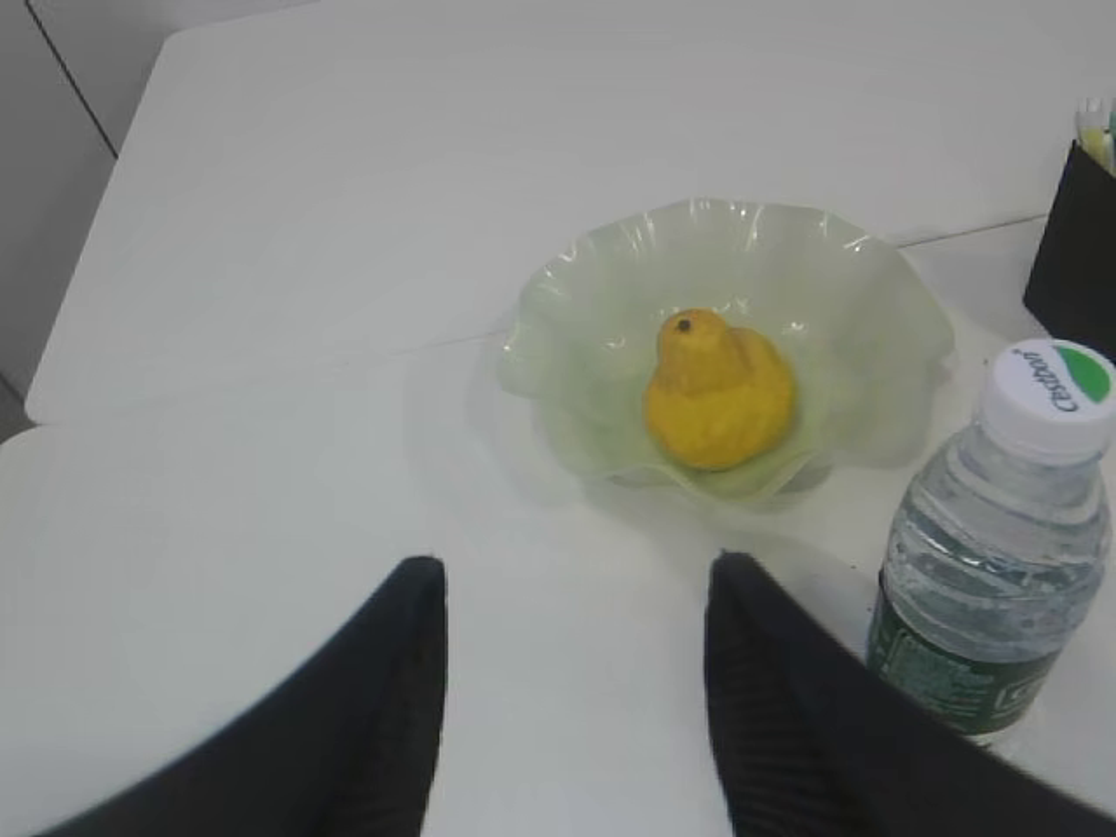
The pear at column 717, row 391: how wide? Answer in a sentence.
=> The true width of the pear at column 717, row 391 is 6.9 cm.
